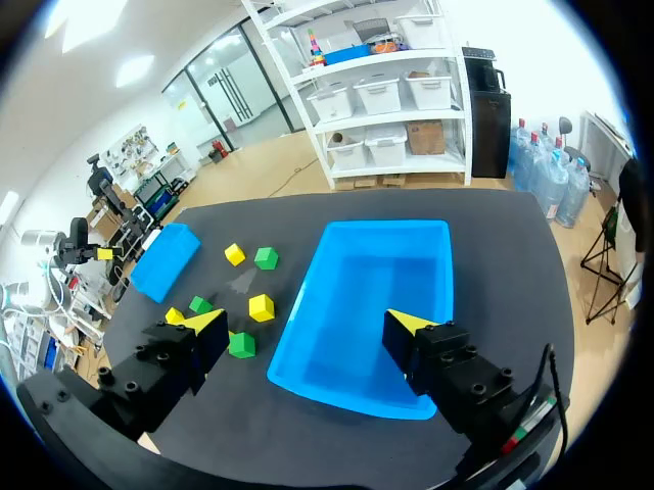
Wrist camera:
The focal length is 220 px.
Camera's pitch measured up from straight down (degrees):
44°
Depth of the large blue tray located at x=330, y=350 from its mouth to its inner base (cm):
6.9 centimetres
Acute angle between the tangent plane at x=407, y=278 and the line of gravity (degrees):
89°
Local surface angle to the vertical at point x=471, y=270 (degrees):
90°
